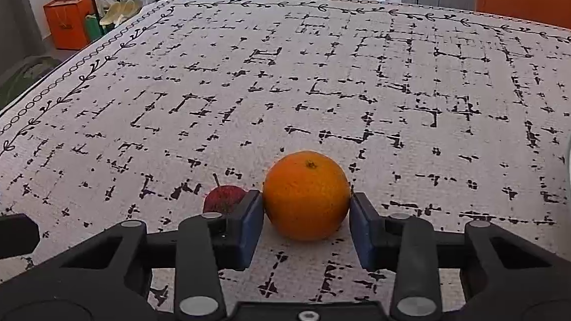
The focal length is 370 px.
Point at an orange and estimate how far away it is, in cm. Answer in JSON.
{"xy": [304, 191], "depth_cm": 13.6}
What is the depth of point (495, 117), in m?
0.23
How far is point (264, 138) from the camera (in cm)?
22.3
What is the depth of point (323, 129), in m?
0.23
